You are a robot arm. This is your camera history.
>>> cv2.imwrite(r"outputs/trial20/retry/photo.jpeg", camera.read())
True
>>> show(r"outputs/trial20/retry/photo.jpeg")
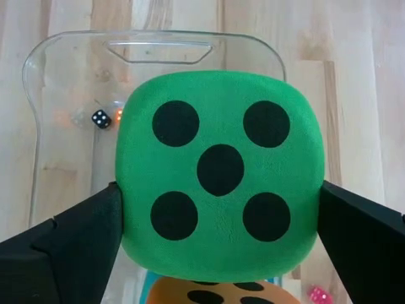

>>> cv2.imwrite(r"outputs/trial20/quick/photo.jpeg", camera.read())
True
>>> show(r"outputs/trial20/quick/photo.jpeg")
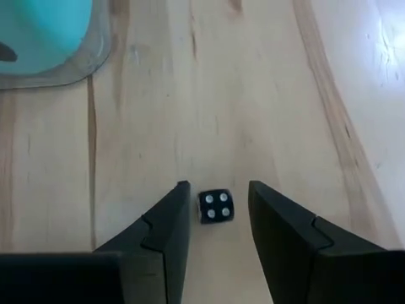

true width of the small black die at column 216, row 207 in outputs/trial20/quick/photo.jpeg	0.6 inches.
